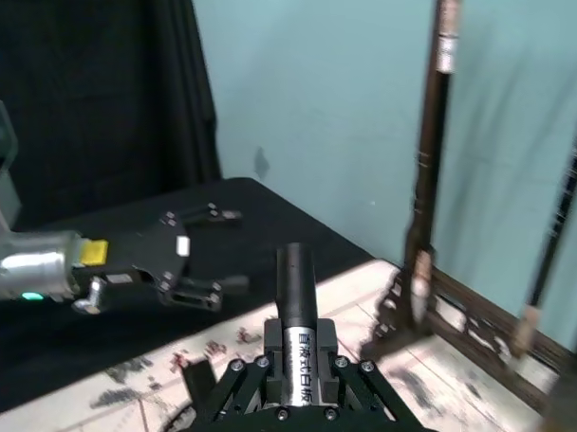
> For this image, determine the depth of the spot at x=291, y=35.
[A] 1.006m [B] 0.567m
B
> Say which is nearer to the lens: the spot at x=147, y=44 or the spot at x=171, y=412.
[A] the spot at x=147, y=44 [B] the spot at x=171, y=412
B
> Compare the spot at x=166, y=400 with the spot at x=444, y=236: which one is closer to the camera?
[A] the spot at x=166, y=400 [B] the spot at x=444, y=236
A
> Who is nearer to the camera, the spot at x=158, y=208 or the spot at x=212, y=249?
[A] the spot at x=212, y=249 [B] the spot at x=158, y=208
A
